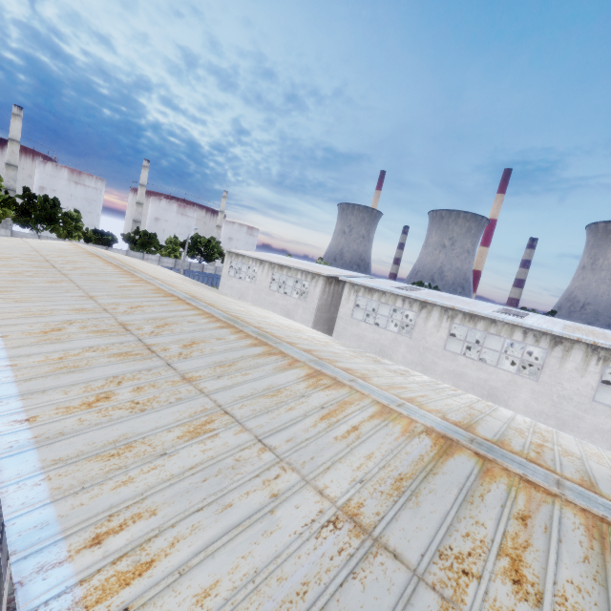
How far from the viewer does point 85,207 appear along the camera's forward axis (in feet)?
235

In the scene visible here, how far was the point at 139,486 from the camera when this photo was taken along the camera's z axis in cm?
397

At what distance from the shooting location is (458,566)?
141 inches

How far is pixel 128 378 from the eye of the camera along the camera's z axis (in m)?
6.45

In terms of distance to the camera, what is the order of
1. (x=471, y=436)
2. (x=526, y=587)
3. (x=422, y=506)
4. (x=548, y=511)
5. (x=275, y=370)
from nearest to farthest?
(x=526, y=587), (x=422, y=506), (x=548, y=511), (x=471, y=436), (x=275, y=370)

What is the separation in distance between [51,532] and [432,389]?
10.0 meters

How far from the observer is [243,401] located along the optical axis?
20.6 feet

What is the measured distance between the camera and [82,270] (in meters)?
15.8

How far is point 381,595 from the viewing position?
3.16 metres

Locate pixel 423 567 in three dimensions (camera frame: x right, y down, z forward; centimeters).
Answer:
(136, 301, 351)

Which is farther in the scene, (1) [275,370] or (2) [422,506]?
(1) [275,370]

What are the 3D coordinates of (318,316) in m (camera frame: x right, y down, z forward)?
(1.27, 1.08, 30.08)

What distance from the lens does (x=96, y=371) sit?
6.51 m

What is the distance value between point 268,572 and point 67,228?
62.0 m

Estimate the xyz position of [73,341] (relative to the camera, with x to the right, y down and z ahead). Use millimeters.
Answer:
(-5873, 908, 7750)

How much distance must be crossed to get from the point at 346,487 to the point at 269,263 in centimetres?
3077

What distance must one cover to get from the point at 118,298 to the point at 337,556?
11.9 meters

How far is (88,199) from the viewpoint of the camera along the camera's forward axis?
235ft

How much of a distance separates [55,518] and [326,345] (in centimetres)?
1011

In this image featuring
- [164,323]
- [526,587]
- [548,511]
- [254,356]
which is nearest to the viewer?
[526,587]

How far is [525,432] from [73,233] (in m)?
67.7

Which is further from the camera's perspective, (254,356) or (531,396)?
(531,396)

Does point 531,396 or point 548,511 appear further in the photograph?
point 531,396
